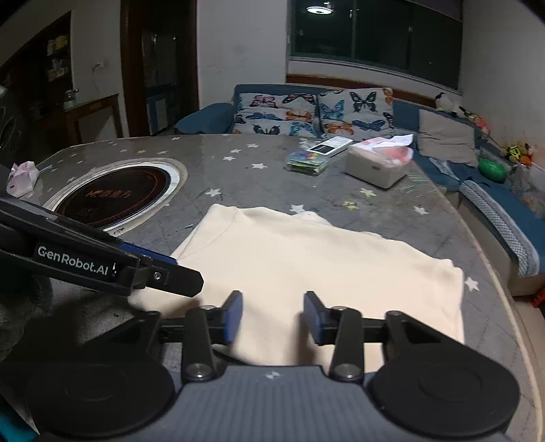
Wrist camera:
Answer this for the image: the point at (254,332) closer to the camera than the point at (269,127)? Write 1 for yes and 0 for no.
1

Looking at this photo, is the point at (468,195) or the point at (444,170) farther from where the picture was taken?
the point at (444,170)

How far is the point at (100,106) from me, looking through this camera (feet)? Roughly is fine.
6 feet

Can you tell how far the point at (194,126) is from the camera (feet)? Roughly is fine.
5 feet

